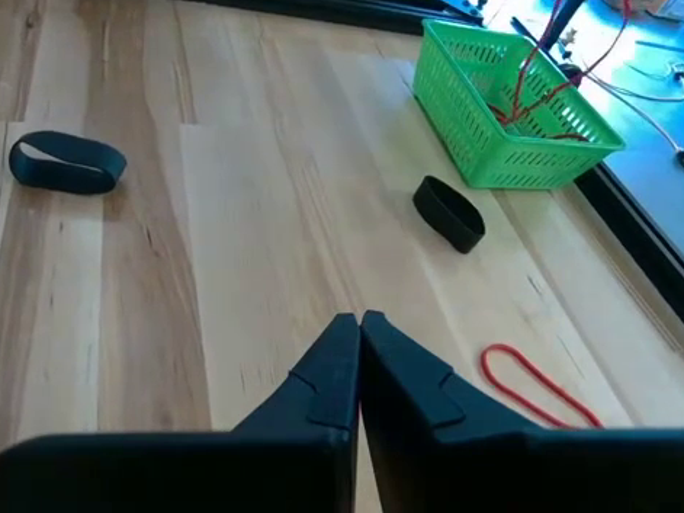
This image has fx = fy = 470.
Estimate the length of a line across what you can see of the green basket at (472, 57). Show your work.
Physical size ~ 16.3 cm
Edge pixels: (424, 29), (565, 184)
Apparent size = sqrt((565 - 424)**2 + (184 - 29)**2) = 210 px
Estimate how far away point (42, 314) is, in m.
0.20
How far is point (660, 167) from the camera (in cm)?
235.6
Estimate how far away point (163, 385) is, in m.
0.20
